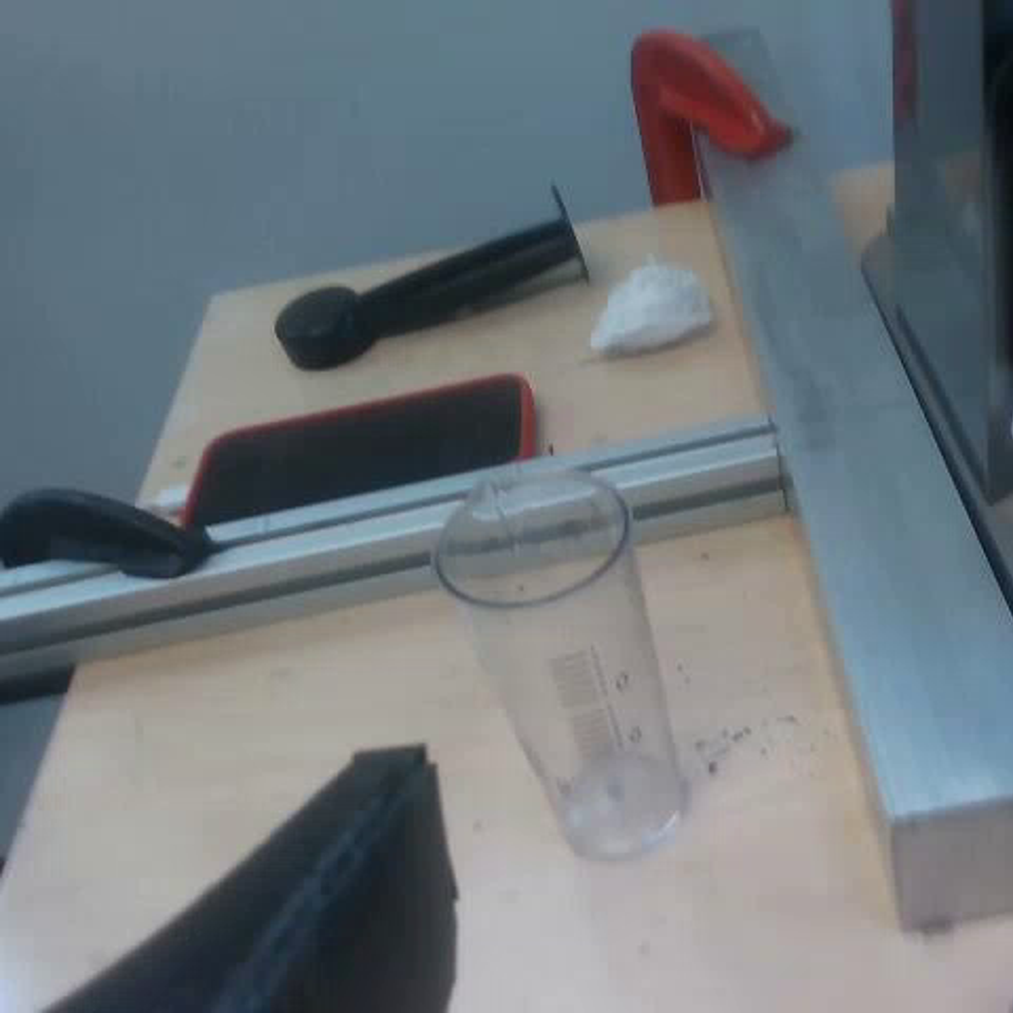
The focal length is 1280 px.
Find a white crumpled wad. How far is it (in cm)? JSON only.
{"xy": [651, 311], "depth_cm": 59.3}
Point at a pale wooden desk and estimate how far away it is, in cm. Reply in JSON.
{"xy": [256, 737], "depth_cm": 45.7}
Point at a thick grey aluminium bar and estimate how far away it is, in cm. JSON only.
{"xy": [847, 486], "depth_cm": 42.4}
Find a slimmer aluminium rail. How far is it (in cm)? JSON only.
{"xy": [378, 539], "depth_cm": 48.4}
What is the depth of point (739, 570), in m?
0.478
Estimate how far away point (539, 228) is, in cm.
66.4
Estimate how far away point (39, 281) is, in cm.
99.5
